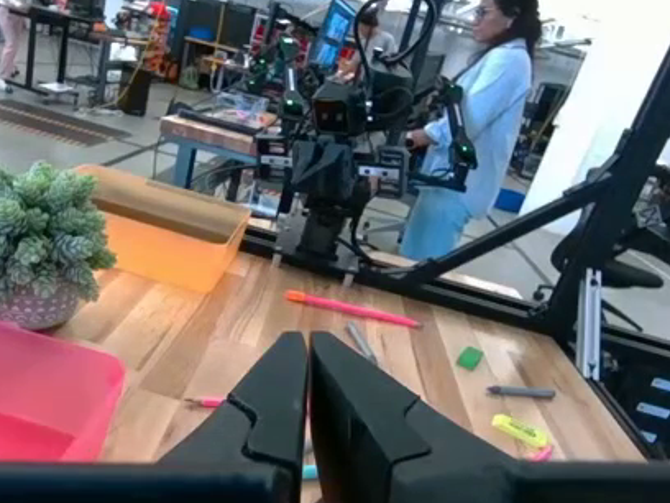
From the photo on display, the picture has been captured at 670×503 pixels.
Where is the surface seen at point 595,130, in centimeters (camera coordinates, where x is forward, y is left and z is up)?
(357.5, -161.3, 75.4)

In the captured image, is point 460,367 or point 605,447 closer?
point 605,447

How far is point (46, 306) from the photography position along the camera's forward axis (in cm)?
42.5

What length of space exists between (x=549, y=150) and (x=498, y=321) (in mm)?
3365

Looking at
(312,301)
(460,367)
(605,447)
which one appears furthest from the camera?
(312,301)

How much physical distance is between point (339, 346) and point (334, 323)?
1.825 ft

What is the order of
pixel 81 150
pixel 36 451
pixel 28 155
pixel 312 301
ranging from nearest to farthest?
pixel 36 451, pixel 312 301, pixel 28 155, pixel 81 150

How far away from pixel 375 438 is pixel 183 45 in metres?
5.401

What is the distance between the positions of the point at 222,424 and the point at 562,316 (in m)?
0.809

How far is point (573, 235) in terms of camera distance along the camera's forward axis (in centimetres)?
78.8

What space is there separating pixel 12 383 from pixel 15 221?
123mm

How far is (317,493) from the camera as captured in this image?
0.379 m

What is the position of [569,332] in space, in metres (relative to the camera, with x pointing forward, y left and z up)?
(0.801, -0.329, -0.117)

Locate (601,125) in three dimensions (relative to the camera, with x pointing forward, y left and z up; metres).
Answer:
(3.538, -1.634, 0.776)

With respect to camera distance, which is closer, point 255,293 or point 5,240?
point 5,240

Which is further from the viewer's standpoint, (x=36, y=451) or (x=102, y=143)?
(x=102, y=143)

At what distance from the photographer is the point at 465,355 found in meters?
0.660

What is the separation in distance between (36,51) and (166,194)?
540.1 centimetres

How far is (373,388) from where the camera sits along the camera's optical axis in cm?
8.0

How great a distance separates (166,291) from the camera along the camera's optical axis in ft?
1.952

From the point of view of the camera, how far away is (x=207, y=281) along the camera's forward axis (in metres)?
0.619

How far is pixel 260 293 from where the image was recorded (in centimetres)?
66.4

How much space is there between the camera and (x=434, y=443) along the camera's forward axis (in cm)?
6.5
